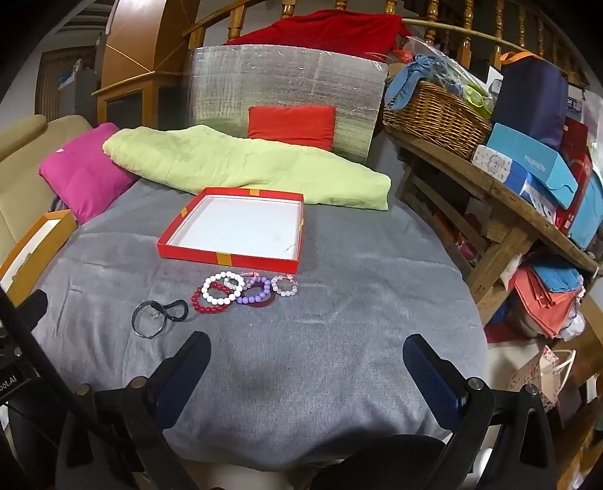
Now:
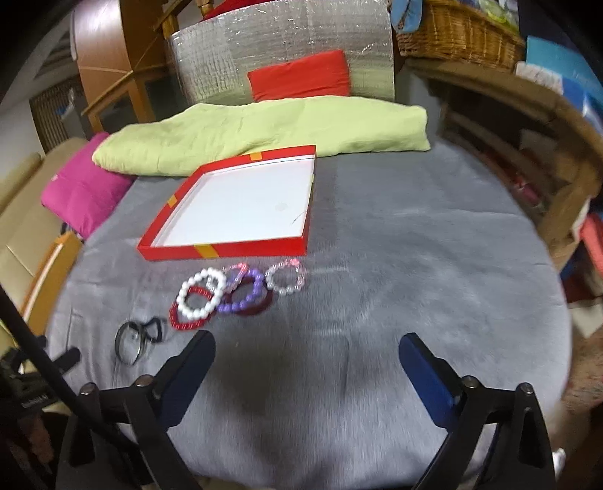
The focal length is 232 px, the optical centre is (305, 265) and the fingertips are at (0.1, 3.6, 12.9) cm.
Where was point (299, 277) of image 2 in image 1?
[293, 286]
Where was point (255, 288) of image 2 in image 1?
[265, 289]
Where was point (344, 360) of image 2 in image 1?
[324, 339]
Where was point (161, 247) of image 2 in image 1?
[182, 248]
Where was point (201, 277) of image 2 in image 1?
[220, 277]
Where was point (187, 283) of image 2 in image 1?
[210, 279]
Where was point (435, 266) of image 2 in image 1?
[381, 292]
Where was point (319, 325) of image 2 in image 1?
[307, 316]
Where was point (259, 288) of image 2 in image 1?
[268, 289]
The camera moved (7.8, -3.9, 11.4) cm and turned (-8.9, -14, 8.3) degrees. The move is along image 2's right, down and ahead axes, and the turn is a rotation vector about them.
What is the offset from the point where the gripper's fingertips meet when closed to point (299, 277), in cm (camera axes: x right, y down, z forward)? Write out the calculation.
Match in image 1: (293, 286)
Lens distortion: small
With the camera's turn undone = (293, 286) rotated by (8.9, 14, -8.3) degrees = (351, 247)
Shift in x = 351 - 299 = 52 px
Pixels from centre = 351 - 305 = 46 px
Depth = (focal length * move right - pixels from centre * move ahead) / shift = (232 * 7.8 - 46 * 11.4) / 52 = (1809.6 - 524.4) / 52 = 1285.2 / 52 = 24.7 cm
Right of the camera = (x - centre x) * depth / focal length = (299 - 305) * 24.7 / 232 = -0.6 cm
Down from the camera = (y - centre y) * depth / focal length = (277 - 265) * 24.7 / 232 = 1.3 cm
From the fingertips = (right, down, depth) - fingertips = (-0.6, 1.3, 24.7) - (0.1, 3.6, 12.9) = (-0.7, -2.3, 11.8) cm
Between the fingers? no
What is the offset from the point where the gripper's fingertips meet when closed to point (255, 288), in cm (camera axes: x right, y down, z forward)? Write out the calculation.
Match in image 1: (265, 289)
Lens distortion: small
With the camera's turn undone = (265, 289) rotated by (8.9, 14, -8.3) degrees = (323, 254)
Shift in x = 323 - 255 = 68 px
Pixels from centre = 323 - 305 = 18 px
Depth = (focal length * move right - pixels from centre * move ahead) / shift = (232 * 7.8 - 18 * 11.4) / 68 = (1809.6 - 205.2) / 68 = 1604.4 / 68 = 23.6 cm
Right of the camera = (x - centre x) * depth / focal length = (255 - 305) * 23.6 / 232 = -5.1 cm
Down from the camera = (y - centre y) * depth / focal length = (288 - 265) * 23.6 / 232 = 2.3 cm
From the fingertips = (right, down, depth) - fingertips = (-5.1, 2.3, 23.6) - (0.1, 3.6, 12.9) = (-5.2, -1.3, 10.7) cm
Between the fingers? no
